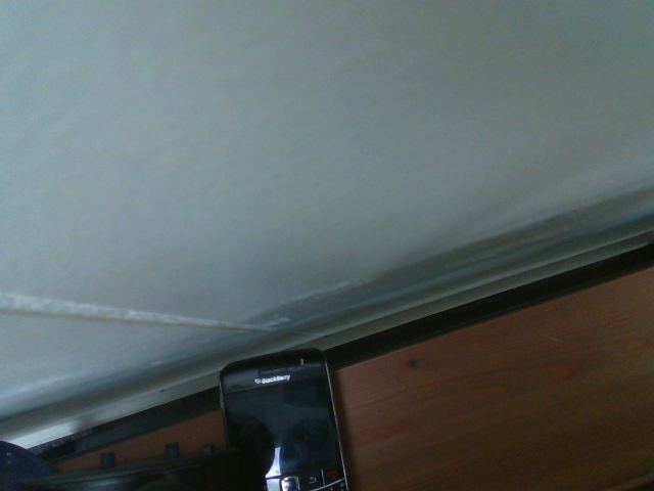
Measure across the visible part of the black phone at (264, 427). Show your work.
Real size ≈ 5.8 cm
Endpoints: (227, 434), (334, 416)
Size in pixels = √((334 - 227)² + (434 - 416)²) = 109 px
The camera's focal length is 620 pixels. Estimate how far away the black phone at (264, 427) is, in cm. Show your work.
Depth = focal length × real size / size in pixels = 620 × 5.8 / 109 = 33.0 cm
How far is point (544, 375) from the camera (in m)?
0.35
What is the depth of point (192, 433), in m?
0.35
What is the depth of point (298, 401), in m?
0.34
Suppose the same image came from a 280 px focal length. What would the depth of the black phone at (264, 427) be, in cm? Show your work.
Depth = focal length × real size / size in pixels = 280 × 5.8 / 109 = 14.9 cm
